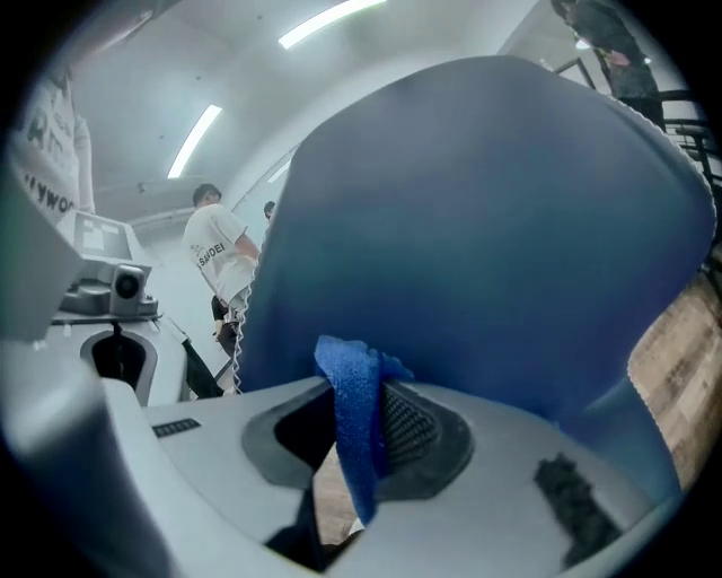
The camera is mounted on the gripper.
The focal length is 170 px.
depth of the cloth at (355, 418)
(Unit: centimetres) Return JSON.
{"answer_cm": 7.9}
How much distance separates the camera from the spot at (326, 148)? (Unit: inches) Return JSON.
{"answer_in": 4.3}
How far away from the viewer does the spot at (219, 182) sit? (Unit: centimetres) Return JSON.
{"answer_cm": 242.4}
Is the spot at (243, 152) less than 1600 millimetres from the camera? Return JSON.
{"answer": false}
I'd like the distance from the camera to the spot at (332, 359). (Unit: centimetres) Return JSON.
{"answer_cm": 9.3}
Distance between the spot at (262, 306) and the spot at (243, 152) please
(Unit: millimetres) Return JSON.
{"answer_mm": 3824}
